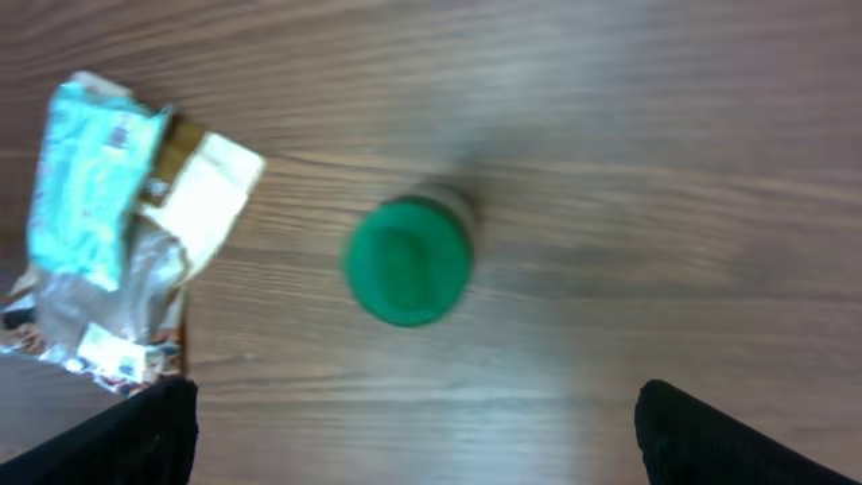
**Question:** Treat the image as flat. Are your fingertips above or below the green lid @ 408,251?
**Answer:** below

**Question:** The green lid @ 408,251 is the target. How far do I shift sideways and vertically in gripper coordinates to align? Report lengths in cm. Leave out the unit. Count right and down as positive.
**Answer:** [-1.0, 2.4]

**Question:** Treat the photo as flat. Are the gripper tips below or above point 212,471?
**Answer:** above

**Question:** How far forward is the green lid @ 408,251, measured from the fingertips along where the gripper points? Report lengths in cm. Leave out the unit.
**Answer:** 12.3

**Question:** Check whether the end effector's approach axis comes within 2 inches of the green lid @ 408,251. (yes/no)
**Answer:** yes

